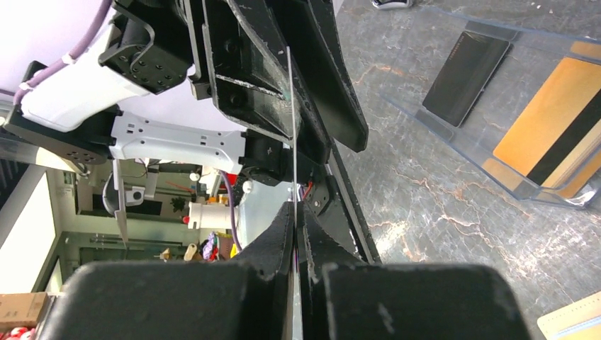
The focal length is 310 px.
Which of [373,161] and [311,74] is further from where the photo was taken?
[373,161]

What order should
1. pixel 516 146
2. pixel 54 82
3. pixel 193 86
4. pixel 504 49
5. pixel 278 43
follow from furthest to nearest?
pixel 54 82 → pixel 504 49 → pixel 516 146 → pixel 193 86 → pixel 278 43

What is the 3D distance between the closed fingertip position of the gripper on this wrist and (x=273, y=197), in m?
0.637

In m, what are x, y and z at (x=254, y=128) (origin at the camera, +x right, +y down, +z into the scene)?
(-0.025, -0.024, 0.169)

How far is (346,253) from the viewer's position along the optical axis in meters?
0.082

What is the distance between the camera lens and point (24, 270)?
3.445 meters

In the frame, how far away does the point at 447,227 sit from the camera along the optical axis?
1.002 feet

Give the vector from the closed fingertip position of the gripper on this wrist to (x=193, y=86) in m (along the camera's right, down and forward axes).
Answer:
(-0.061, -0.067, 0.031)

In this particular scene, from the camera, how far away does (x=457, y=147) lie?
1.018 ft

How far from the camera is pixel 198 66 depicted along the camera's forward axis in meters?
0.177

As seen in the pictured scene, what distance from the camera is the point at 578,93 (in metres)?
0.218

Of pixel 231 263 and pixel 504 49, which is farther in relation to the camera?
pixel 504 49

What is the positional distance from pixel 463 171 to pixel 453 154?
0.85 inches

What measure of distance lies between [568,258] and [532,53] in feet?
0.548

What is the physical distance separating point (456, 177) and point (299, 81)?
23.6cm

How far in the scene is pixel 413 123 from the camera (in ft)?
1.225

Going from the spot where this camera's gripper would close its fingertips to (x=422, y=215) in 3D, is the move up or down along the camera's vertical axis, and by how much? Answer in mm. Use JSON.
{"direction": "down", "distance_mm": 32}

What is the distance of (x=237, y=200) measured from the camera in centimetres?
110.7

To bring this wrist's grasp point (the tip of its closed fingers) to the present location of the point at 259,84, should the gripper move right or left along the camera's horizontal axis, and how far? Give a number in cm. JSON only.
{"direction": "left", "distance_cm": 1.9}

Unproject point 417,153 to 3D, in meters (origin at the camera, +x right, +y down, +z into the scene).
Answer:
(0.139, -0.021, 0.361)

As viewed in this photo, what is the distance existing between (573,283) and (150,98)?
804mm

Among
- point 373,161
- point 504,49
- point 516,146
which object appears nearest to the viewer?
point 516,146

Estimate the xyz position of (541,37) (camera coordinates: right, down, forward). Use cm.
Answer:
(20.2, -11.1, 25.3)

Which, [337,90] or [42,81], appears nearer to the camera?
[337,90]

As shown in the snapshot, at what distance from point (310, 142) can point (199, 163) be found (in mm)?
392

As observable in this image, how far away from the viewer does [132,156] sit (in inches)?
18.17

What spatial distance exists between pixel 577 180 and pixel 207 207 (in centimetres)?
97.7
